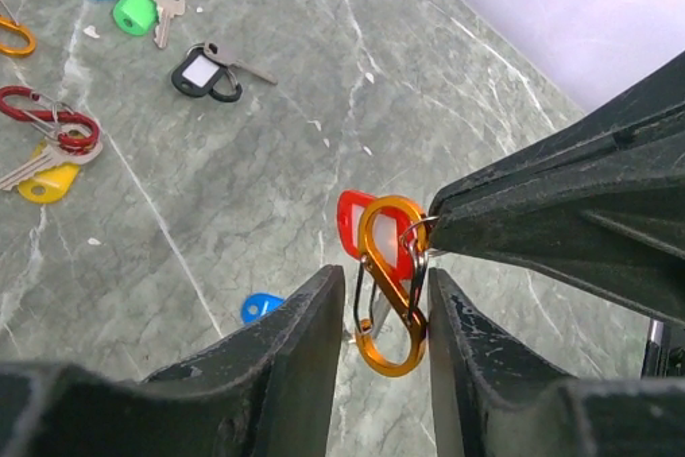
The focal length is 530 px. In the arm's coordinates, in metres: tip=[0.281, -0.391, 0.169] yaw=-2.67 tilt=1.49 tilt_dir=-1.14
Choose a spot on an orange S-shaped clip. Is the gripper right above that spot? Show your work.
Orange S-shaped clip: pixel (402, 301)
Going straight down, the gripper lands at: (410, 284)
Offset right in the image ≈ -0.004 m
Offset up in the image ≈ -0.007 m
Image right, in the arm's axes = (cos(yaw), sin(yaw)) = (cos(-2.67), sin(-2.67)) = (-0.891, -0.454)
Image up, in the arm's axes = (-sin(yaw), cos(yaw)) = (0.454, -0.891)
Move = offset right × image right + offset up × image up = -0.004 × (-0.891, -0.454) + (-0.007) × (0.454, -0.891) = (0.000, 0.008) m
Goal = tip + move = (0.281, -0.391) + (0.000, 0.008) = (0.281, -0.383) m
Length of the move = √(0.000² + 0.008²) = 0.008 m
Lined up (within 0.02 m)? 0.008 < 0.02, so yes
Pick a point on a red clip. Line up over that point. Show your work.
Red clip: pixel (70, 143)
Going straight down, the gripper lands at: (410, 284)
Offset right in the image ≈ -0.124 m
Offset up in the image ≈ 0.114 m
Image right, in the arm's axes = (cos(yaw), sin(yaw)) = (cos(-2.67), sin(-2.67)) = (-0.891, -0.454)
Image up, in the arm's axes = (-sin(yaw), cos(yaw)) = (0.454, -0.891)
Move = offset right × image right + offset up × image up = -0.124 × (-0.891, -0.454) + 0.114 × (0.454, -0.891) = (0.162, -0.045) m
Goal = tip + move = (0.281, -0.391) + (0.162, -0.045) = (0.443, -0.436) m
Length of the move = √(0.162² + (-0.045)²) = 0.168 m
Lined up to begin with (within 0.02 m)? 0.168 ≥ 0.02, so no
